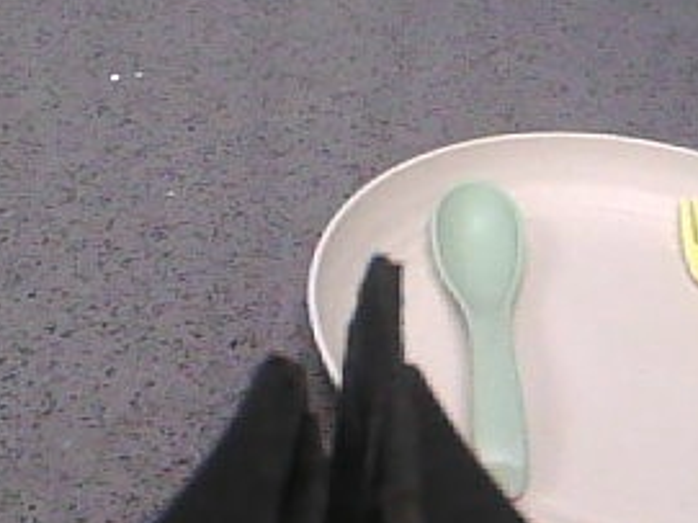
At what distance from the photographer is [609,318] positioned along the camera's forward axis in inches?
18.89

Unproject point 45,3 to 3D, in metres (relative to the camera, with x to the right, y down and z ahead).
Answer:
(-0.164, -0.139, 0.673)

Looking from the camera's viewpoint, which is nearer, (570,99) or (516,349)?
(516,349)

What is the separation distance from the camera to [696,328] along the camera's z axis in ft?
1.567

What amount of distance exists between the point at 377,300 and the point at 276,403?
25 millimetres

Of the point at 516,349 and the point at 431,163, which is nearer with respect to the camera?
the point at 516,349

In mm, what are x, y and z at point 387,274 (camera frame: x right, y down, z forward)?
(4, 1, 141)

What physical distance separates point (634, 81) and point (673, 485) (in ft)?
0.939

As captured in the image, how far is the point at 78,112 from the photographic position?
58.5 centimetres

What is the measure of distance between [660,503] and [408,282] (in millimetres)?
125

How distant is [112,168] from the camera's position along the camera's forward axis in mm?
549

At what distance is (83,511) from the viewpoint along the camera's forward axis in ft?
1.295

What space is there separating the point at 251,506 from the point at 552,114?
1.783 ft

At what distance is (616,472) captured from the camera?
0.421m

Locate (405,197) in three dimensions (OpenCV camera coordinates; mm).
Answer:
(23, -26, 501)

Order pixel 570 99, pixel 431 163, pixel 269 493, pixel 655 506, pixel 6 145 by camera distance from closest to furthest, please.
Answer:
pixel 269 493 → pixel 655 506 → pixel 431 163 → pixel 6 145 → pixel 570 99

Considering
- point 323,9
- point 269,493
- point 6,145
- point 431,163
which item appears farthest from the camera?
point 323,9

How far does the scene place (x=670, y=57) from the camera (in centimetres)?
67.1

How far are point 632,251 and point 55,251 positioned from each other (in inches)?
9.07

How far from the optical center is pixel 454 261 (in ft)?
1.574

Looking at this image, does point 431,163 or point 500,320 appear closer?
point 500,320

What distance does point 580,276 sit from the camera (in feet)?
1.629

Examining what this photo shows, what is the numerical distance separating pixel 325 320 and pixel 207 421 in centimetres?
5.2
